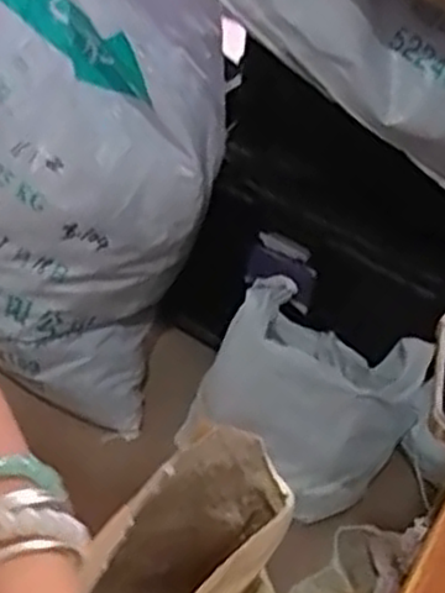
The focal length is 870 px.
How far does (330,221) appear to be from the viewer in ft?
3.34

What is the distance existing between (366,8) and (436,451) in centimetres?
58.5

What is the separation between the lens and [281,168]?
1055mm

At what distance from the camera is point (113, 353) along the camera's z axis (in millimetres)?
1085

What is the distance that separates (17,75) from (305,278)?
0.41 meters

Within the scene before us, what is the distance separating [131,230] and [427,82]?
358 mm

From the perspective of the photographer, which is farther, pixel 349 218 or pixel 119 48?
pixel 349 218

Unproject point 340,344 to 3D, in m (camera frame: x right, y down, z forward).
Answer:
(0.147, 0.059, 1.073)

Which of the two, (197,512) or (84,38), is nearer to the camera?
(197,512)

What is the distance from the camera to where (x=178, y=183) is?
0.95 metres

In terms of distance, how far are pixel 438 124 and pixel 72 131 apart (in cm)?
39.0

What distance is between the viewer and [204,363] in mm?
1266

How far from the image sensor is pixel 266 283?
1.09 m

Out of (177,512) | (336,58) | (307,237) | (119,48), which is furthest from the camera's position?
(307,237)

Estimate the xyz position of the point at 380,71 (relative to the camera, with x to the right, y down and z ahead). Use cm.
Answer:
(14.2, -20.3, 78.4)

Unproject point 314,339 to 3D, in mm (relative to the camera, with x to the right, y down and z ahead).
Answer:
(115, 53, 1073)

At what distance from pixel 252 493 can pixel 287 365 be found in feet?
2.18

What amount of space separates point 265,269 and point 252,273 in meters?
0.02

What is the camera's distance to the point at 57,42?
95.8cm

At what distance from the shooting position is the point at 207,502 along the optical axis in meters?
0.36

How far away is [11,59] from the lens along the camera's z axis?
95.2 cm

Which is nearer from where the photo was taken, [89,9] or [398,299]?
[89,9]

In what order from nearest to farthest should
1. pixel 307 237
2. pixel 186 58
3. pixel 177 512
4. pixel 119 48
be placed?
1. pixel 177 512
2. pixel 119 48
3. pixel 186 58
4. pixel 307 237
